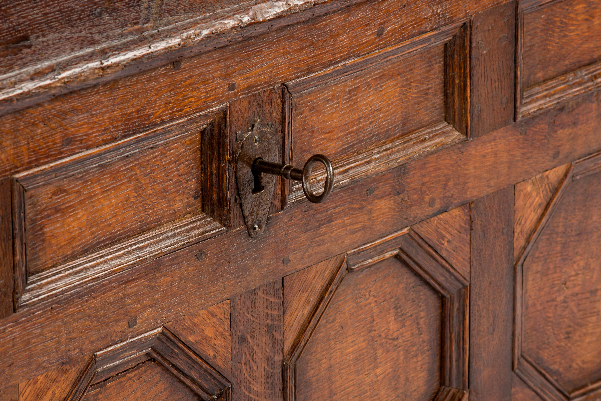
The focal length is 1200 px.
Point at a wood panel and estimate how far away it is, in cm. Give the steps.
Position in the image: (111, 210)
Edges: (15, 260), (225, 150)
Span in the image = sqrt((225 - 15)^2 + (260 - 150)^2) = 237 px
Real span ≈ 22.6 cm
Depth = focal length * real span / span in the image = 1200 * 22.6 / 237 = 114.4 cm
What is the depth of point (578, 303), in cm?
166.4
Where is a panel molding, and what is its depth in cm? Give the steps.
Position in the image: (128, 246)
Edges: (14, 275), (225, 152)
Span in the image = sqrt((225 - 14)^2 + (275 - 152)^2) = 244 px
Real span ≈ 23.4 cm
Depth = focal length * real span / span in the image = 1200 * 23.4 / 244 = 115.1 cm
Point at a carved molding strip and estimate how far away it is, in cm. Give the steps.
Position in the image: (117, 258)
Edges: (20, 300), (216, 222)
Span in the image = sqrt((216 - 20)^2 + (300 - 222)^2) = 211 px
Real span ≈ 20.5 cm
Depth = focal length * real span / span in the image = 1200 * 20.5 / 211 = 116.6 cm
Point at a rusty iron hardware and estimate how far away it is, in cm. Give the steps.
Position in the image: (267, 171)
Edges: (250, 124), (264, 225)
Span in the image = sqrt((264 - 250)^2 + (225 - 124)^2) = 102 px
Real span ≈ 10.5 cm
Depth = focal length * real span / span in the image = 1200 * 10.5 / 102 = 123.5 cm
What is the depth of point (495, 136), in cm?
147.3
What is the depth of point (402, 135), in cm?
138.6
